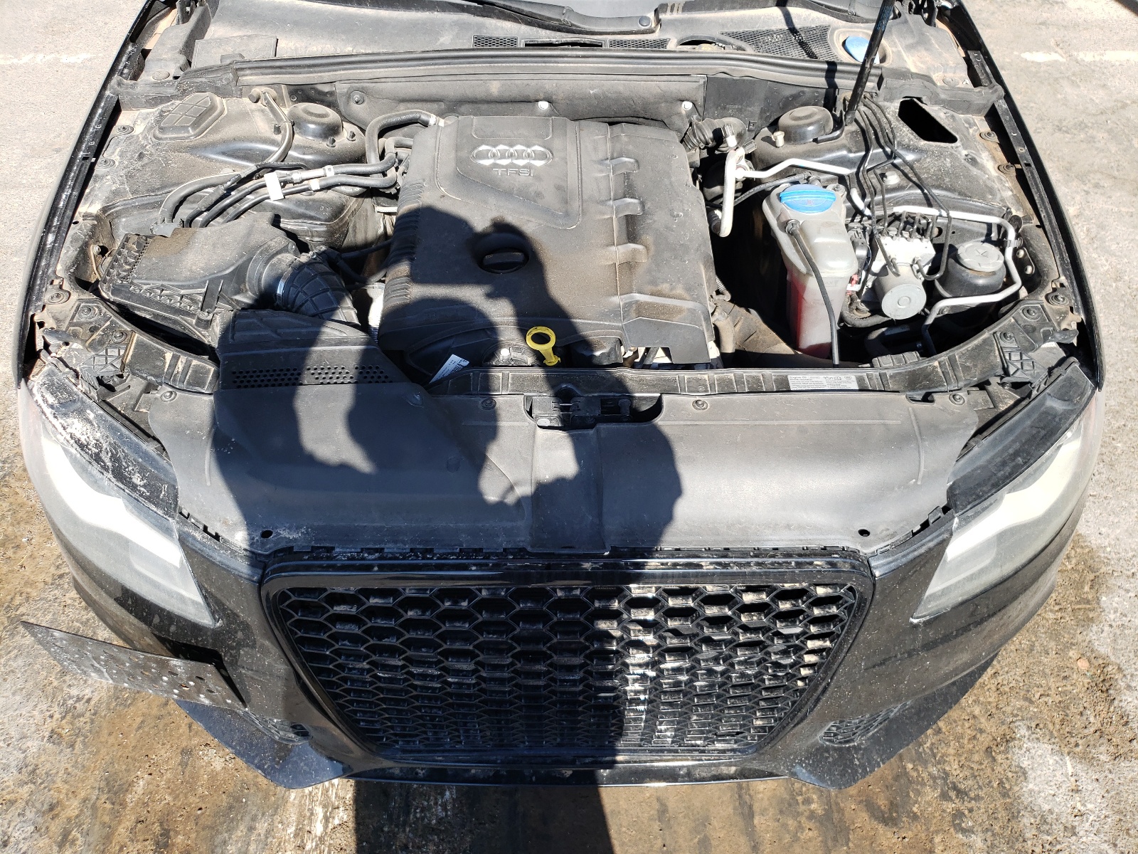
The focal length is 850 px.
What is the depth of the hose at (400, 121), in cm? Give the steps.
Opposite edges: (365, 160), (436, 116)
True span ~ 15.7 cm
Span in pixels = sqrt((436 - 365)**2 + (160 - 116)**2) = 84 px
Depth = focal length * true span / span in pixels = 850 * 15.7 / 84 = 158.9 cm
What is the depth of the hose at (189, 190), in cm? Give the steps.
Opposite edges: (158, 222), (224, 173)
True span ~ 14.0 cm
Span in pixels = sqrt((224 - 158)**2 + (222 - 173)**2) = 82 px
Depth = focal length * true span / span in pixels = 850 * 14.0 / 82 = 145.1 cm
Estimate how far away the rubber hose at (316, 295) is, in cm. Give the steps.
Opposite edges: (273, 295), (357, 314)
True span ~ 14.4 cm
Span in pixels = sqrt((357 - 273)**2 + (314 - 295)**2) = 86 px
Depth = focal length * true span / span in pixels = 850 * 14.4 / 86 = 142.3 cm
